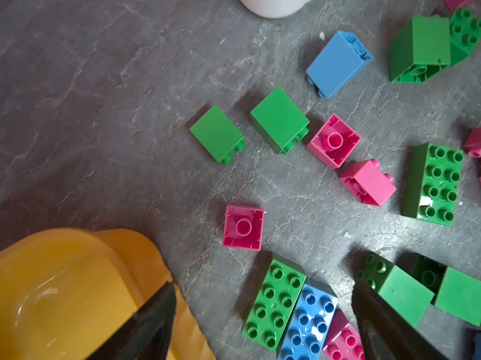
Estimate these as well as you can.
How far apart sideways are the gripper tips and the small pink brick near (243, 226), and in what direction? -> Left by 1.6 cm.
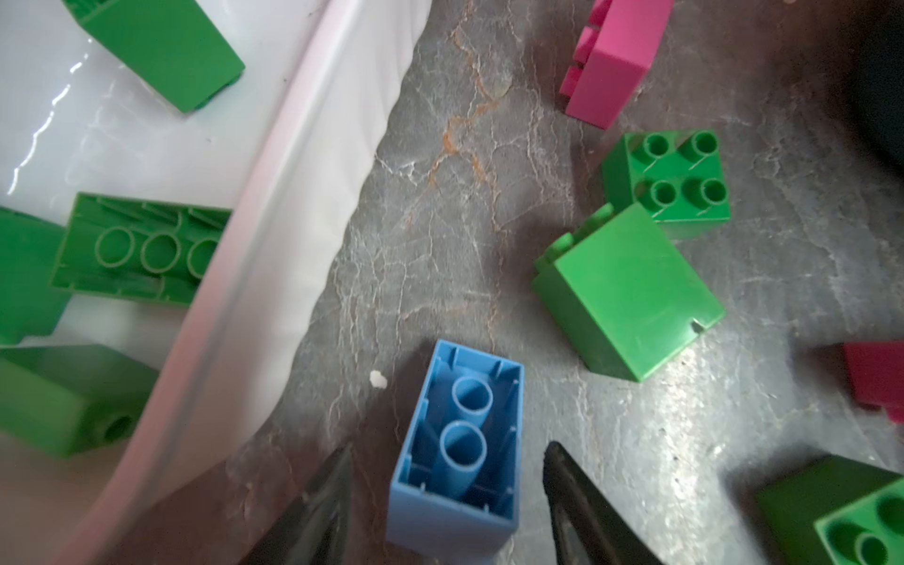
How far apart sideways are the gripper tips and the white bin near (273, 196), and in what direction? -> Left by 3.4 cm.
